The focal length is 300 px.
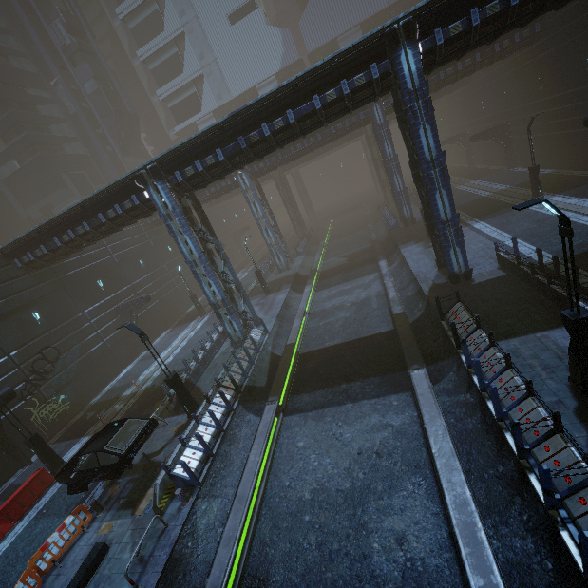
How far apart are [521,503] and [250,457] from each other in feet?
28.0

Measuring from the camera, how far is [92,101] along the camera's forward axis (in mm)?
49156

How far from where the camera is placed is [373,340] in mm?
16811

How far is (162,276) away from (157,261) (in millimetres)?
1912

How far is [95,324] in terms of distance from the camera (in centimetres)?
2496

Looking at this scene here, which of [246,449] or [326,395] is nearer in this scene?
[246,449]

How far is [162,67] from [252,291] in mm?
44987

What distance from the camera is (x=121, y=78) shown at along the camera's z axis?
213ft

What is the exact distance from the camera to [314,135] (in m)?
28.5

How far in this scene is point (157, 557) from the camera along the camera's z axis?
913cm

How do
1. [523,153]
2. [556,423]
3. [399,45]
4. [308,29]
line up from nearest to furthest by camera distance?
[556,423] → [399,45] → [523,153] → [308,29]

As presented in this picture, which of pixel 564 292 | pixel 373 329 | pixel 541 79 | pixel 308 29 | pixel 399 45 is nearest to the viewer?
pixel 564 292

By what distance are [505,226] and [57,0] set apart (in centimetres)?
6886

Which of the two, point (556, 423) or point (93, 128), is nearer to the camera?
point (556, 423)

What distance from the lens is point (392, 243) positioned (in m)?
28.7

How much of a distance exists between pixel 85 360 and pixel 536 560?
1066 inches

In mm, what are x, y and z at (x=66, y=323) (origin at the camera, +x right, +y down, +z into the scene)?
(-17235, 2256, 22848)

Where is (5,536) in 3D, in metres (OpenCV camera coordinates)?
(-12.41, 10.42, 12.83)

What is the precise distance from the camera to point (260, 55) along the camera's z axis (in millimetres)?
47301

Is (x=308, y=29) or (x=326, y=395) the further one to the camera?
(x=308, y=29)

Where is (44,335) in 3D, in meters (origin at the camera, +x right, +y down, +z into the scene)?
(-17.58, 2.96, 21.15)

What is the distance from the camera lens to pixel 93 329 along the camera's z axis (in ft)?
81.0

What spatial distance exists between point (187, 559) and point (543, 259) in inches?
762
